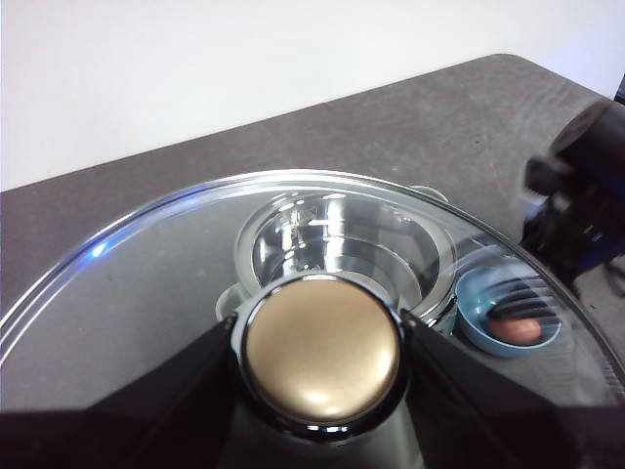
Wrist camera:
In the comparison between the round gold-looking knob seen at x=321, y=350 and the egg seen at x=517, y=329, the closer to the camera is the round gold-looking knob.
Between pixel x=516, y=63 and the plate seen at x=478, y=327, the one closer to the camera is the plate seen at x=478, y=327.
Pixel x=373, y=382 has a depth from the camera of 3.7 inches.
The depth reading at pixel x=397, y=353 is 4.0 inches.
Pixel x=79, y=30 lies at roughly 26.4 inches from the camera.
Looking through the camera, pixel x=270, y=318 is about 4.1 inches away.
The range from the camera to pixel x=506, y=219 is 27.2 inches.
